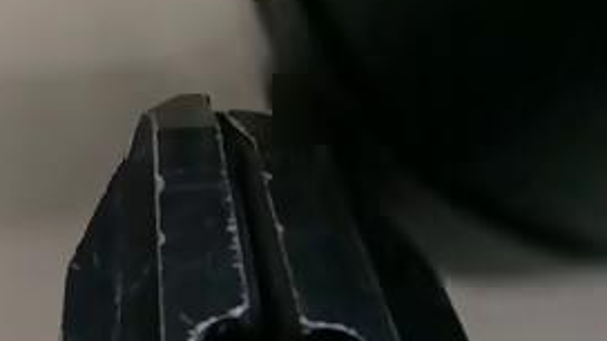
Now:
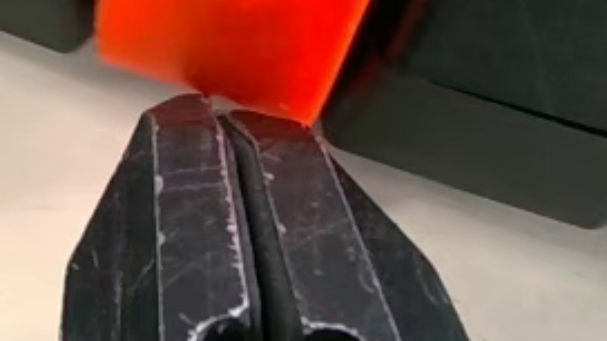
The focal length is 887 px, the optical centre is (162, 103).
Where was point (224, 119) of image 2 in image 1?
on the gripper
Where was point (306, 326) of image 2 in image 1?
on the gripper
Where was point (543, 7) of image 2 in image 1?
moved
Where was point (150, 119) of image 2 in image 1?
on the gripper
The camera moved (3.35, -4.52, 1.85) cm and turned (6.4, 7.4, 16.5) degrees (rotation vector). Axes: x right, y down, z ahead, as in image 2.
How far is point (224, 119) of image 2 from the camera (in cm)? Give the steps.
Match in image 1: it moves with the camera, so can't triangulate
Estimated depth ~ 9.4 cm
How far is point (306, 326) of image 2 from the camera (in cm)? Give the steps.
Match in image 1: it moves with the camera, so can't triangulate
Estimated depth ~ 6.1 cm
